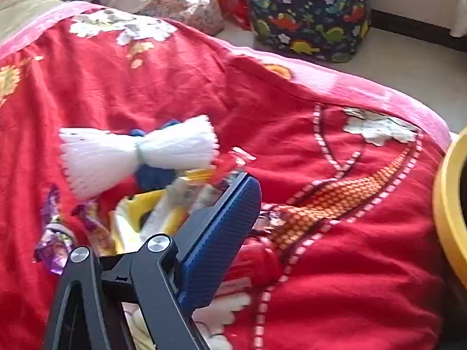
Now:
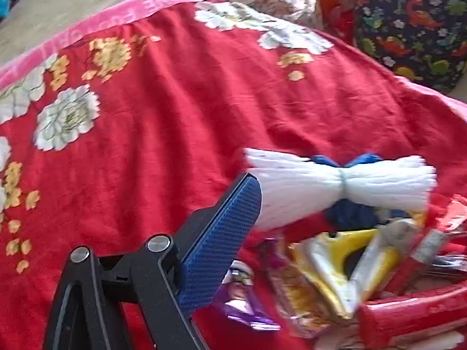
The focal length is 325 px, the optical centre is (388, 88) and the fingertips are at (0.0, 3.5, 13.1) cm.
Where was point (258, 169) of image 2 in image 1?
[69, 144]
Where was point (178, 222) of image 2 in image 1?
[37, 205]
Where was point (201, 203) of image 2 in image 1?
[49, 186]
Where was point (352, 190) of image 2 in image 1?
[145, 155]
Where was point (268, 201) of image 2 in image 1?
[78, 172]
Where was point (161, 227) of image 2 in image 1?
[28, 212]
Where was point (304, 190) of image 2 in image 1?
[104, 159]
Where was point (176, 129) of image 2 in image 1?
[40, 129]
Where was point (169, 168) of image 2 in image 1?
[35, 164]
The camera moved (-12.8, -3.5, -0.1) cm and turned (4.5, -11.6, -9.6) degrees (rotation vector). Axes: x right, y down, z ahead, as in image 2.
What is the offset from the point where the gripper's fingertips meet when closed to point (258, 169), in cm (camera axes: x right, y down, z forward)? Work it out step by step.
In image 1: (69, 144)
Lens distortion: too large to triangulate
Depth ≈ 19.4 cm
Right of the camera ≈ -8.5 cm
Down from the camera ≈ 5.3 cm
From the fingertips = (right, down, depth) − fingertips = (-8.5, 5.3, 19.4) − (0.0, 3.5, 13.1) = (-8.5, 1.8, 6.3) cm
Between the fingers? no
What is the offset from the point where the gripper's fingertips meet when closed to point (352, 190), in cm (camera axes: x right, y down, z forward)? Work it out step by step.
In image 1: (145, 155)
Lens distortion: too large to triangulate
Depth ≈ 22.8 cm
Right of the camera ≈ -2.7 cm
Down from the camera ≈ 7.5 cm
From the fingertips = (right, down, depth) − fingertips = (-2.7, 7.5, 22.8) − (0.0, 3.5, 13.1) = (-2.7, 4.0, 9.7) cm
Between the fingers? no
